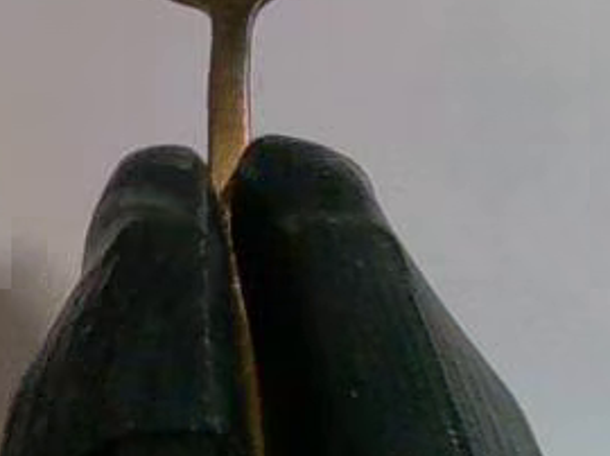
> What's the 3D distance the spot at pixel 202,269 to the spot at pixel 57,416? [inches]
0.6 inches
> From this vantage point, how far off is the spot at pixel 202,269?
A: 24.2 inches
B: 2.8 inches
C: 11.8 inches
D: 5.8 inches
B
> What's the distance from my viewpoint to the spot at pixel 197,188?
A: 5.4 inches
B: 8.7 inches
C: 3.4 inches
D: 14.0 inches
C
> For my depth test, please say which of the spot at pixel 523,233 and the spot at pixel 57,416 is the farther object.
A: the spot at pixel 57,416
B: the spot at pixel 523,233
B
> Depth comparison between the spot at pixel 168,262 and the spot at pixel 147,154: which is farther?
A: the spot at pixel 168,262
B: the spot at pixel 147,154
B
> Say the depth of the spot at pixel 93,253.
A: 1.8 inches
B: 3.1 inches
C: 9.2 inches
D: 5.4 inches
B
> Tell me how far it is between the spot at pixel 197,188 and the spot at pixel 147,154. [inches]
0.5 inches
